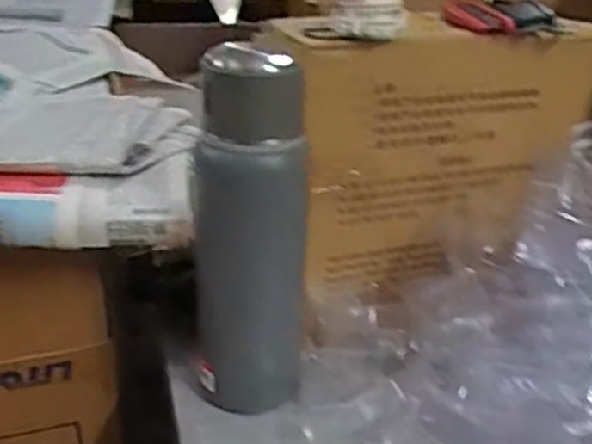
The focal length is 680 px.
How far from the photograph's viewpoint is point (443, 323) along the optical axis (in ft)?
1.829

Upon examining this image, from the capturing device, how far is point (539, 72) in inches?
22.84

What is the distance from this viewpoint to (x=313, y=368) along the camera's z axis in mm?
566

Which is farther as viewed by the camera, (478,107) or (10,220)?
(478,107)

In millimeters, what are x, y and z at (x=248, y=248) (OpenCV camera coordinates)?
(-35, 19, 495)

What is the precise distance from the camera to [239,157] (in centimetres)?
45.1

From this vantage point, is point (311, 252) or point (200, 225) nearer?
point (200, 225)

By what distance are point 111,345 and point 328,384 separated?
214mm

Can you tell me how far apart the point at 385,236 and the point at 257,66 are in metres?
0.220

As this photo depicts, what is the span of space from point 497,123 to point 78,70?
1.840 feet

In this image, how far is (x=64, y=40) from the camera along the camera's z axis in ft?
3.569

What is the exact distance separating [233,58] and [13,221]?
193 mm

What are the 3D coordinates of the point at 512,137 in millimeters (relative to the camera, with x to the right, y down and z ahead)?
(186, -73, 577)

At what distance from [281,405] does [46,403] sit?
0.805 ft

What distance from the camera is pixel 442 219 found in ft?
1.966

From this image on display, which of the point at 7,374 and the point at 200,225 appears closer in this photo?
the point at 200,225

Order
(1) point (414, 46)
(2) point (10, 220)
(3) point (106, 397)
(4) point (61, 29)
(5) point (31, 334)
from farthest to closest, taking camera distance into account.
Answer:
(4) point (61, 29) > (3) point (106, 397) > (5) point (31, 334) > (1) point (414, 46) > (2) point (10, 220)

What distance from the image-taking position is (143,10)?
2531 mm

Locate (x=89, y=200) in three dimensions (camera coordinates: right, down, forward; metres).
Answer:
(-0.152, -0.016, 0.505)

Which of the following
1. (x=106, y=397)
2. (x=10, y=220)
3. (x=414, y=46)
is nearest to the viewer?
(x=10, y=220)

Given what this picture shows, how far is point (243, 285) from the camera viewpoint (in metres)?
0.511

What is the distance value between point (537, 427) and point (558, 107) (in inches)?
11.56

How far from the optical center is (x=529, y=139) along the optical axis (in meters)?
0.580
